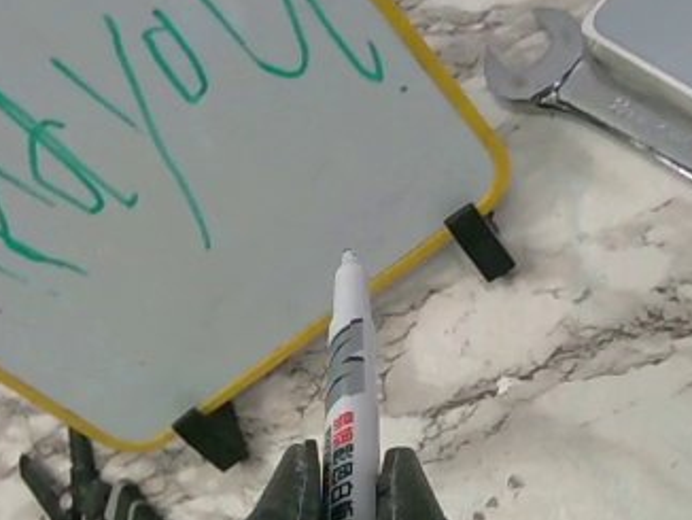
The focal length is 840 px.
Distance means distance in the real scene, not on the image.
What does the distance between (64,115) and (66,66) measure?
0.016 meters

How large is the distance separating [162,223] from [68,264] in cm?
3.8

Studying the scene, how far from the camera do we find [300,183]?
30.3 centimetres

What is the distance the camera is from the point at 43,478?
41.8 centimetres

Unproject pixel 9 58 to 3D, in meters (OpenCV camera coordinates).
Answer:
(-0.102, -0.061, 0.268)

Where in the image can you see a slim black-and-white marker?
[349, 351]

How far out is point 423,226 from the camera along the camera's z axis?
31.8 centimetres

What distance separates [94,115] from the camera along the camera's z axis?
0.924 ft

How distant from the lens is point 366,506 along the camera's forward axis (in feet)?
0.407

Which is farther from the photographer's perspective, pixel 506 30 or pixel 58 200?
pixel 506 30

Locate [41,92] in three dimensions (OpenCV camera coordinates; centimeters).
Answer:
(-9.6, -5.2, 27.5)

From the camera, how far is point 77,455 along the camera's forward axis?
0.410m

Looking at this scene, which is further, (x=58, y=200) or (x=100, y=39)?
(x=58, y=200)

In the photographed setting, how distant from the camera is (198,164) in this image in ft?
0.968

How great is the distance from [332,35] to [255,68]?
27mm

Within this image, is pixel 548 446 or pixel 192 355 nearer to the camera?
pixel 548 446

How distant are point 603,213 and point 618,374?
2.50 inches

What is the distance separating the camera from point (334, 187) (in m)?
0.306
